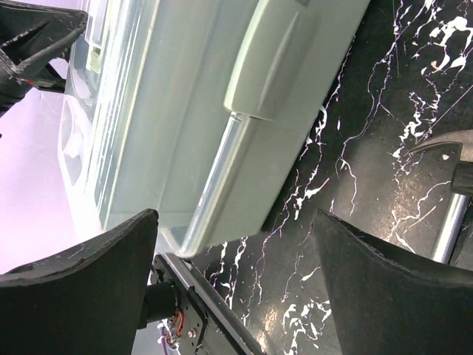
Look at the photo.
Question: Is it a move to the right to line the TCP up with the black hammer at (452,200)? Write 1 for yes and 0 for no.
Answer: 1

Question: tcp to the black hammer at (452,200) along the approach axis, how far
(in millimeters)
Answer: 43 millimeters

